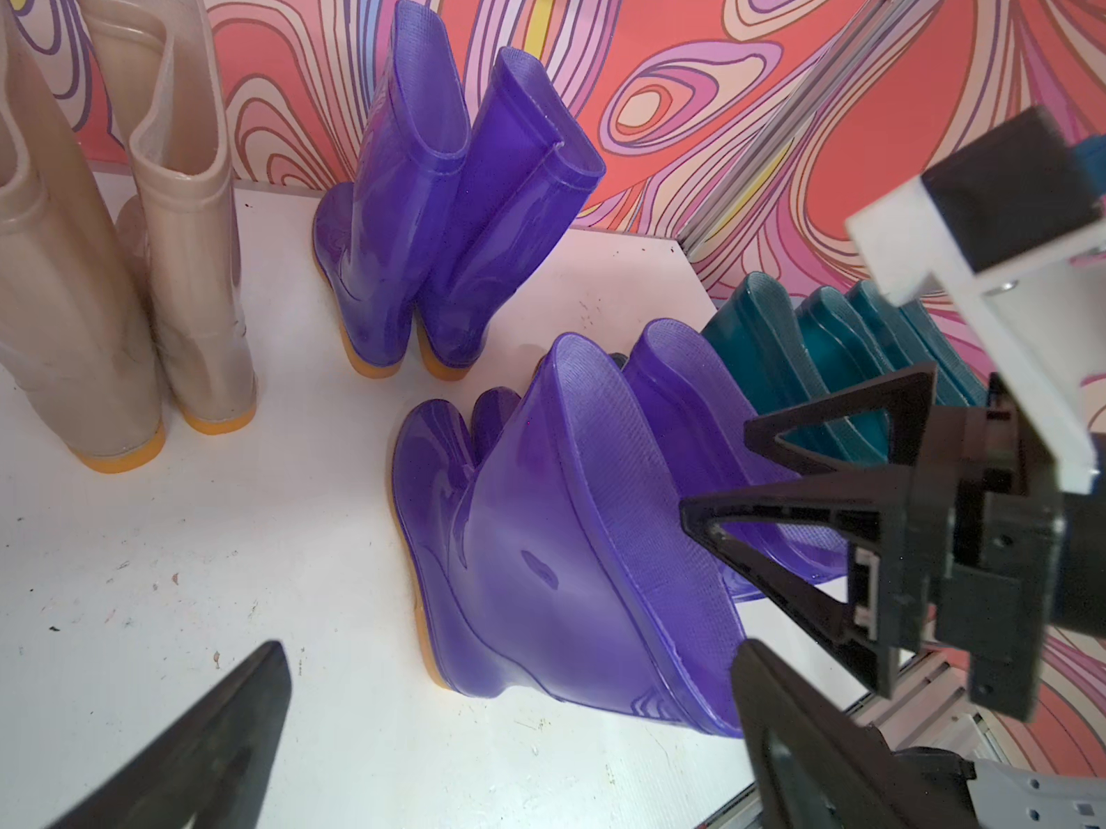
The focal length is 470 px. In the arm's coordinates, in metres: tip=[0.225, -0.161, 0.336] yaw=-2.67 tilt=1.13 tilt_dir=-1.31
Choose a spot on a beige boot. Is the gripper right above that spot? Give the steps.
Beige boot: pixel (147, 29)
Spot straight below the gripper: (321, 733)
Offset right in the image ≈ -0.173 m
Offset up in the image ≈ 0.264 m
Image right, in the arm's axes = (cos(yaw), sin(yaw)) = (cos(-2.67), sin(-2.67)) = (-0.891, -0.454)
Image up, in the arm's axes = (-sin(yaw), cos(yaw)) = (0.454, -0.891)
Move = offset right * image right + offset up * image up = -0.173 * (-0.891, -0.454) + 0.264 * (0.454, -0.891) = (0.274, -0.157) m
Target = tip + move = (0.225, -0.161) + (0.274, -0.157) = (0.499, -0.318) m
Length of the move = sqrt(0.274^2 + (-0.157)^2) = 0.316 m
Lined up (within 0.02 m)? 0.316 >= 0.02, so no
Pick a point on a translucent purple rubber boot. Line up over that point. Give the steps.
Translucent purple rubber boot: pixel (532, 171)
Spot straight below the gripper: (321, 733)
Offset right in the image ≈ 0.050 m
Offset up in the image ≈ 0.318 m
Image right, in the arm's axes = (cos(yaw), sin(yaw)) = (cos(-2.67), sin(-2.67)) = (-0.891, -0.454)
Image up, in the arm's axes = (-sin(yaw), cos(yaw)) = (0.454, -0.891)
Move = offset right * image right + offset up * image up = 0.050 * (-0.891, -0.454) + 0.318 * (0.454, -0.891) = (0.100, -0.306) m
Target = tip + move = (0.225, -0.161) + (0.100, -0.306) = (0.325, -0.467) m
Length of the move = sqrt(0.100^2 + (-0.306)^2) = 0.322 m
Lined up to begin with (within 0.02 m)? 0.322 >= 0.02, so no
